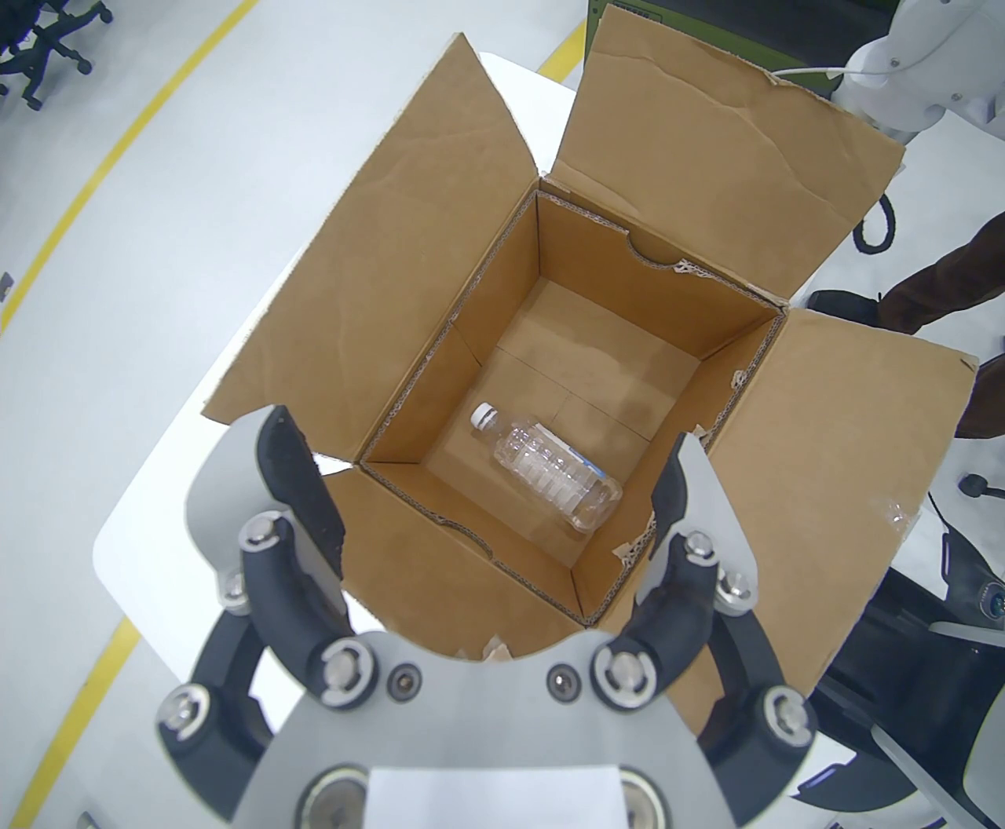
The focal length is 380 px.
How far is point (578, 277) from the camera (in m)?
0.43
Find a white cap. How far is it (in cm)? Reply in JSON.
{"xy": [480, 415], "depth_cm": 42.6}
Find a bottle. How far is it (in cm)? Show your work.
Position in the image: (574, 484)
Edges: (524, 483), (560, 440)
Span in the image = √((560 − 524)² + (483 − 440)²) = 56 px
True span ≈ 6.3 cm
Distance = focal length × true span / span in the image = 380 × 6.3 / 56 = 42.8 cm
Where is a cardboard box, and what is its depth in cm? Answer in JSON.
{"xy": [608, 297], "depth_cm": 43.4}
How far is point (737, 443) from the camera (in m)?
0.27
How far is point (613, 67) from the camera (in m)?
0.26
